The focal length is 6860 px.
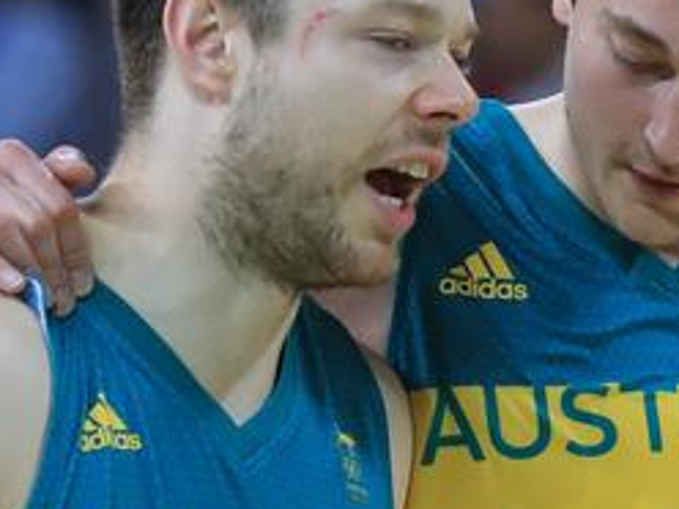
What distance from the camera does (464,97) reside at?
8.83m

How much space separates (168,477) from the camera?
28.4 feet

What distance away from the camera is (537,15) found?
19.4 metres

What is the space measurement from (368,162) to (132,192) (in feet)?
1.08

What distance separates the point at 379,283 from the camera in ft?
29.6

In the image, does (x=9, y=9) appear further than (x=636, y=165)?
Yes

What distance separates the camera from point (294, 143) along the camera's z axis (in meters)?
8.78

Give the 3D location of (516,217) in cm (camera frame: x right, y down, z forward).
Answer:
(24, -5, 940)

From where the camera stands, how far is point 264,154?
8.78m

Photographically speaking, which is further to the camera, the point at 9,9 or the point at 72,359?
the point at 9,9

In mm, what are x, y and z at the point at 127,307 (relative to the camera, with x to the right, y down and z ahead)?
(-272, 68, 8785)

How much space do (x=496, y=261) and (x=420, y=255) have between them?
0.11 m

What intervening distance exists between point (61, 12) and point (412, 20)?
12.7m

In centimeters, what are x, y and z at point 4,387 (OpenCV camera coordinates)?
(-41, 16, 837)

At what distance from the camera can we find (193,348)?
8.86 meters

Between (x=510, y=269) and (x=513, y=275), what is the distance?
11mm

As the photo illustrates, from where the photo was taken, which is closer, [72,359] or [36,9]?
[72,359]

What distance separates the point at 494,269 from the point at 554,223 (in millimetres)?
109

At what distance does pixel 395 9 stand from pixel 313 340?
653mm

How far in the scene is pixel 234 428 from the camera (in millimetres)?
8901

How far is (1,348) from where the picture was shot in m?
8.42
